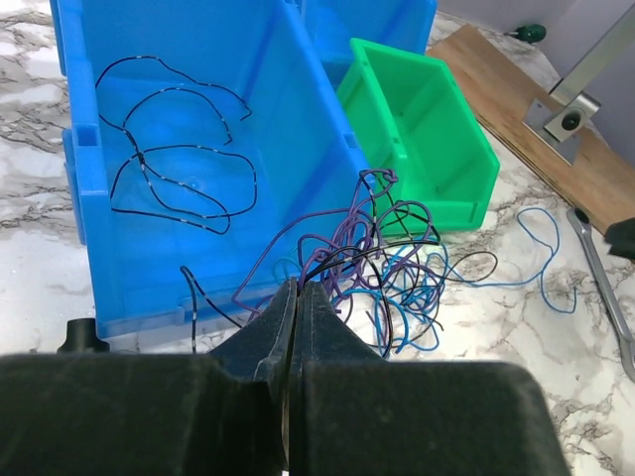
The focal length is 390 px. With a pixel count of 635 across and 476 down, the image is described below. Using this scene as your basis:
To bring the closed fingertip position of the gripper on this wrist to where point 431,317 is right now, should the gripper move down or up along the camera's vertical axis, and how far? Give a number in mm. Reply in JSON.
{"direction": "down", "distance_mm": 48}

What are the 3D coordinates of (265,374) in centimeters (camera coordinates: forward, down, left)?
(6.2, 2.1, 0.9)

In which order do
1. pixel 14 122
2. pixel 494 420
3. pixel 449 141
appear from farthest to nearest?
pixel 449 141 > pixel 14 122 > pixel 494 420

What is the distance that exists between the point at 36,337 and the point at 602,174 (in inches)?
29.05

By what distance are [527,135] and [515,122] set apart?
2.6 centimetres

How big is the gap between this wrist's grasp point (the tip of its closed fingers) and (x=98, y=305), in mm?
104

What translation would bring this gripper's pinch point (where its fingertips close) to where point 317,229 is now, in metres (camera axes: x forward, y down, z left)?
(0.120, -0.028, -0.005)

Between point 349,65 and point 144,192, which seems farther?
point 349,65

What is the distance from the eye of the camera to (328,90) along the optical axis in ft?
0.823

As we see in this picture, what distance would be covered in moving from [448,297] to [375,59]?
0.790ft

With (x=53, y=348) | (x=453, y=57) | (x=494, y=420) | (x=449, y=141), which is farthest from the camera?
(x=453, y=57)

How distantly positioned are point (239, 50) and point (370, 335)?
268mm

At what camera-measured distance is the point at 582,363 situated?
1.303ft

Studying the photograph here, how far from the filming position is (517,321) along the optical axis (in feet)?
1.267

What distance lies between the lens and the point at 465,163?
384mm

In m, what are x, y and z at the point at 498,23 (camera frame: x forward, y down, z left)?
(0.749, -0.428, -0.348)

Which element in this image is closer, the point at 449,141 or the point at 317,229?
the point at 317,229

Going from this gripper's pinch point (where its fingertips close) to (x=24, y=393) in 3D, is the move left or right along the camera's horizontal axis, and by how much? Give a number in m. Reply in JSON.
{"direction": "left", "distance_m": 0.018}

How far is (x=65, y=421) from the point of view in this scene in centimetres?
3.0

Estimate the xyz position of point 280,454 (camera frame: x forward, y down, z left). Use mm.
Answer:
(71, 39, 7)

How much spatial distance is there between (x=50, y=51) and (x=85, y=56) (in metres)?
0.177

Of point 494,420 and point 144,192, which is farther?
point 144,192

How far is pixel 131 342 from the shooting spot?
0.778 ft

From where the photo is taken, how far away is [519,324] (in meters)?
0.385

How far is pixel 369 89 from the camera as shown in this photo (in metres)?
0.337

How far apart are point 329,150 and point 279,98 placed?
0.086 metres

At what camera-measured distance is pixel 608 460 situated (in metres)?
0.349
